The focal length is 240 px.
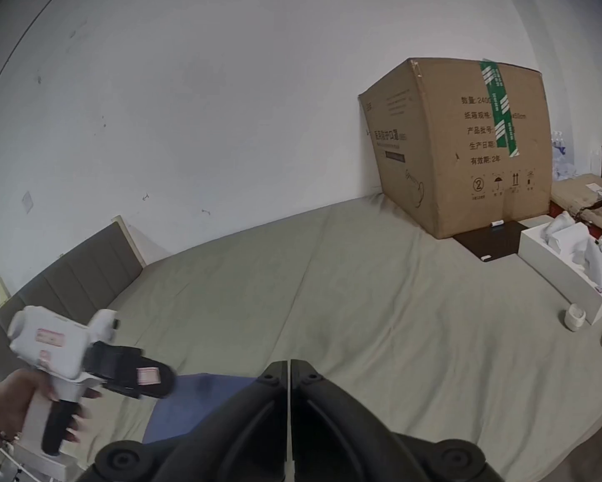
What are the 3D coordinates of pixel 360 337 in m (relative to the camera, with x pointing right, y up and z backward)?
(0.108, -0.170, -0.393)

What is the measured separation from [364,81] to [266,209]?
81.9cm

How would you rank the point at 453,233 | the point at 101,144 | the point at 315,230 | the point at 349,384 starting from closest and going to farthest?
the point at 349,384, the point at 453,233, the point at 315,230, the point at 101,144

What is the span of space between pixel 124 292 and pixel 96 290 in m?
0.16

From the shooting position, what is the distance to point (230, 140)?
42.48 inches

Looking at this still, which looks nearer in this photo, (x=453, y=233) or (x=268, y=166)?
(x=453, y=233)

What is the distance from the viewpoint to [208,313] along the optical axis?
601 mm

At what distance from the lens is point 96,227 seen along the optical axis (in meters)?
1.24

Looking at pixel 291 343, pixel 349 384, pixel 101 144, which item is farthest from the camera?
pixel 101 144

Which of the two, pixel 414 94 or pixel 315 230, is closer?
pixel 414 94

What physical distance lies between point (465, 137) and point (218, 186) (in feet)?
3.58

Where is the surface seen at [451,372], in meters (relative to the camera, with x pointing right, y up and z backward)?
(0.229, -0.187, -0.269)

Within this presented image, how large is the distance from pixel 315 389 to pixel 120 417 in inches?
21.87

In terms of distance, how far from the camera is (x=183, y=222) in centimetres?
124.6

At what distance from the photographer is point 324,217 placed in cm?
104.2

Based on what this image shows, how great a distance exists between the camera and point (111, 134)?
101.5cm

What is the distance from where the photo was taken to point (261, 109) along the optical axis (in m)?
1.02

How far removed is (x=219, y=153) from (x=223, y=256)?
53.0 centimetres

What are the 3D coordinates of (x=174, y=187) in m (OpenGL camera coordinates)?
(-0.687, 0.307, -1.166)

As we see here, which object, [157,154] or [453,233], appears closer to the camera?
[453,233]

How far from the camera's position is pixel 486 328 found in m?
0.31

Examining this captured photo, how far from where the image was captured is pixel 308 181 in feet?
3.82

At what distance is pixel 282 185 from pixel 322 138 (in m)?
0.31
